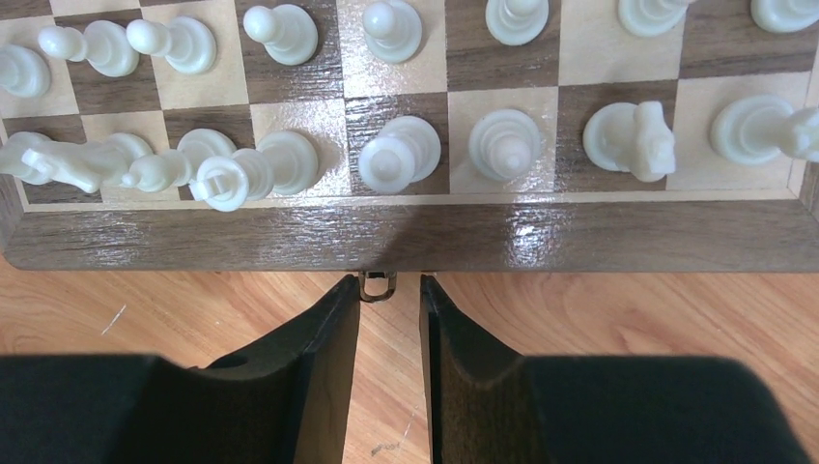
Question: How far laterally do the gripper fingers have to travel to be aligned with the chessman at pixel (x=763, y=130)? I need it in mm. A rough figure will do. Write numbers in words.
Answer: Right ninety-three millimetres

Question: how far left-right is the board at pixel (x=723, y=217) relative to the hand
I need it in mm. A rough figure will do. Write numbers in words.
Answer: Right ninety-five millimetres

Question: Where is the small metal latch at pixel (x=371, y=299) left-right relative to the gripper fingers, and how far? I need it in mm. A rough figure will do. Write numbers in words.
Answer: Left seven millimetres

